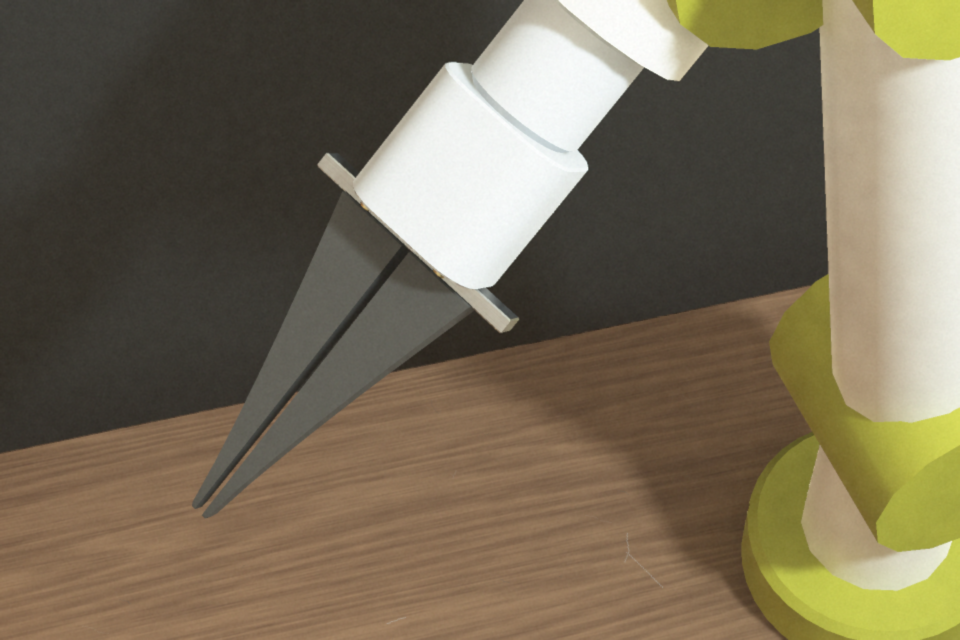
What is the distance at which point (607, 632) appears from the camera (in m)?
1.11

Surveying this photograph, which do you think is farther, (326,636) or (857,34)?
(326,636)

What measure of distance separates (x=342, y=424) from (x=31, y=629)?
0.587 feet

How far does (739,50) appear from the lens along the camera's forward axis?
1.16 meters

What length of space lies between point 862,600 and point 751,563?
2.15 inches

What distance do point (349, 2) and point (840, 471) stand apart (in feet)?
0.96

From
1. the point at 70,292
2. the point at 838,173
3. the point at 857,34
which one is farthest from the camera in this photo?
the point at 70,292

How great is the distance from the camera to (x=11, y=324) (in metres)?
1.18

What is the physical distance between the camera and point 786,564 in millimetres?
1095

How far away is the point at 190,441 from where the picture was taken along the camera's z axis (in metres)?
1.17

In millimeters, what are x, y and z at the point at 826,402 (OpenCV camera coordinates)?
(144, 34, 1002)

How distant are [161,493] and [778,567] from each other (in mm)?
293

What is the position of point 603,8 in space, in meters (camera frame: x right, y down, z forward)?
(0.039, -0.099, 0.767)

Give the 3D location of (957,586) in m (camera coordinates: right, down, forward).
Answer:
(0.215, 0.120, 1.090)

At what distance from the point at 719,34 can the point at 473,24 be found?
0.33 meters

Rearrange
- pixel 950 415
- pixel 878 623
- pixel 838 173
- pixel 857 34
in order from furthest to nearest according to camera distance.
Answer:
1. pixel 878 623
2. pixel 950 415
3. pixel 838 173
4. pixel 857 34

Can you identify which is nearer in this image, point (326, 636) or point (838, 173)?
point (838, 173)

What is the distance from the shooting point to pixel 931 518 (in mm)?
1003

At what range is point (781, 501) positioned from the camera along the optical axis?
1.11 meters

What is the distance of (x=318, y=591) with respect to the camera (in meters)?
1.12

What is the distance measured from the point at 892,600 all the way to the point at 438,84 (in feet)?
1.32

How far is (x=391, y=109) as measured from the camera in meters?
1.12

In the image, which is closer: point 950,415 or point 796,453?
point 950,415
